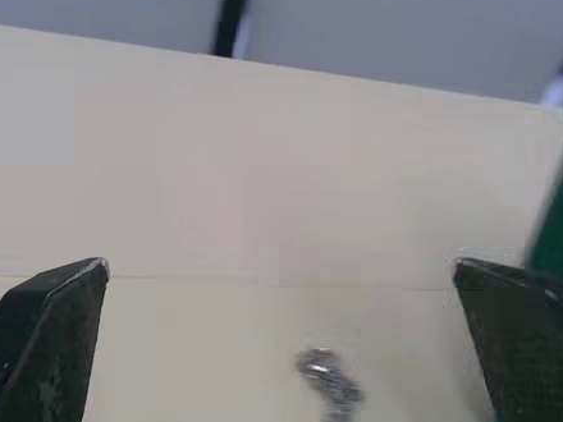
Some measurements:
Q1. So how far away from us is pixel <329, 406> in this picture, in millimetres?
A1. The camera is 262 millimetres from pixel <329, 406>.

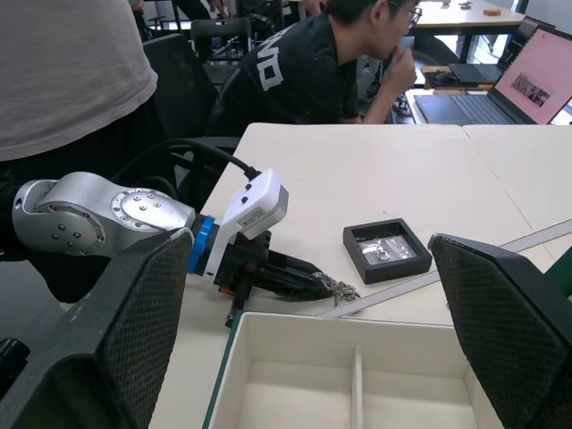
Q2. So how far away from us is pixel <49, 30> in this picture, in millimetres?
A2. The camera is 491 millimetres from pixel <49, 30>.

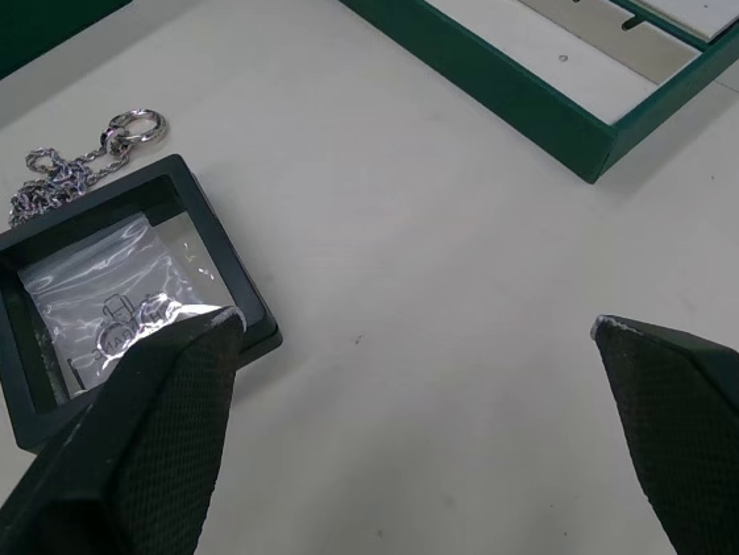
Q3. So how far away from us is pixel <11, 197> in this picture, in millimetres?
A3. The camera is 179 millimetres from pixel <11, 197>.

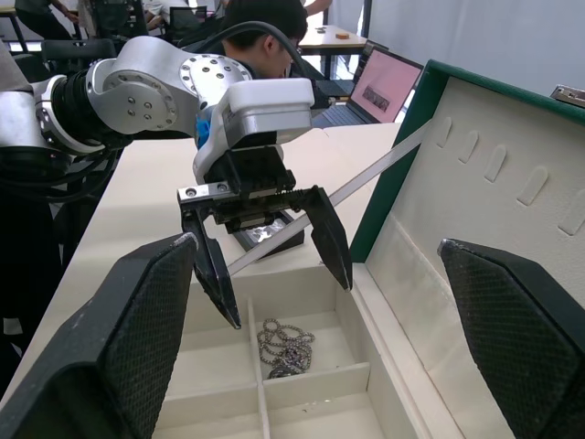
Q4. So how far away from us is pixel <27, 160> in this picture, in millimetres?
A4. The camera is 294 millimetres from pixel <27, 160>.

